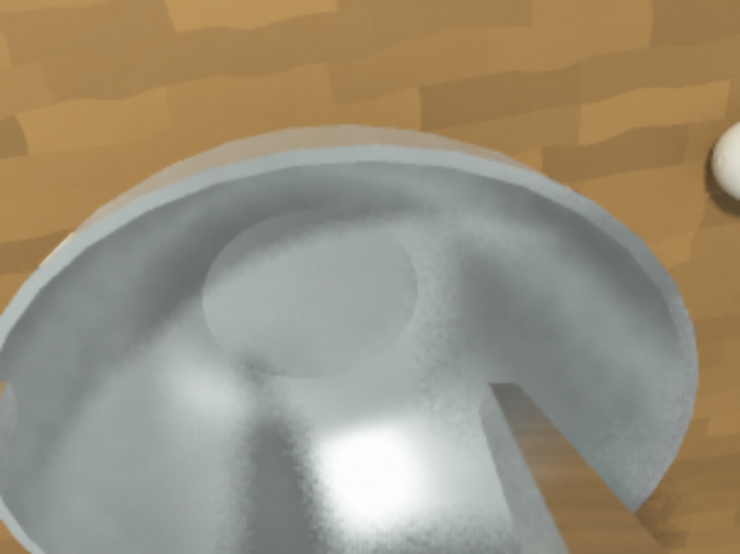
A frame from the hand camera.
**In this image, which is closer: point (x=118, y=357) or point (x=357, y=130)? Tell me briefly.**
Point (x=357, y=130) is nearer.

**What's the distance to the bowl at (x=323, y=381) from the camera position, in centimeters? Roughly is fine. Tell me briefly.**
It's 22 cm away.

**How far is point (x=133, y=508) from me, looking through this camera, in centimeters? Roughly is fine. Tell me briefly.**
The camera is 19 cm from point (x=133, y=508).

**Could you check if point (x=721, y=501) is closer to the camera than 67 cm?**
yes

